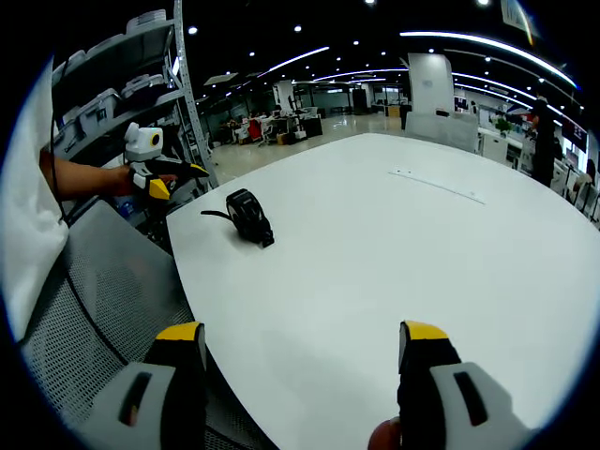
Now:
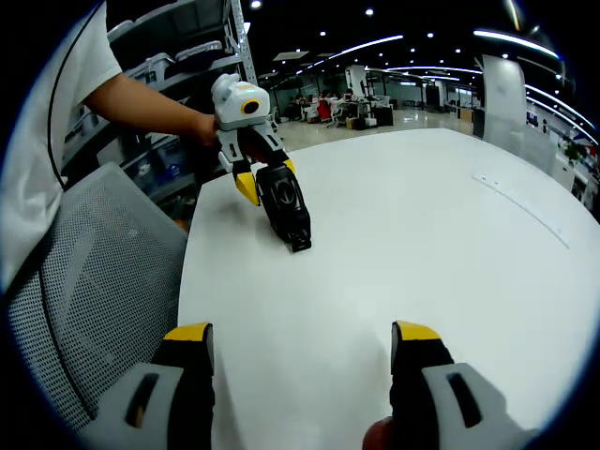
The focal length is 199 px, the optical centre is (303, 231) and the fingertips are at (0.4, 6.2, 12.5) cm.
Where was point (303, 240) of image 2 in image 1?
[268, 238]
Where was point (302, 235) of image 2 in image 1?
[267, 235]
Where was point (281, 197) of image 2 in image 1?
[250, 212]
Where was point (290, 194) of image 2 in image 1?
[255, 209]
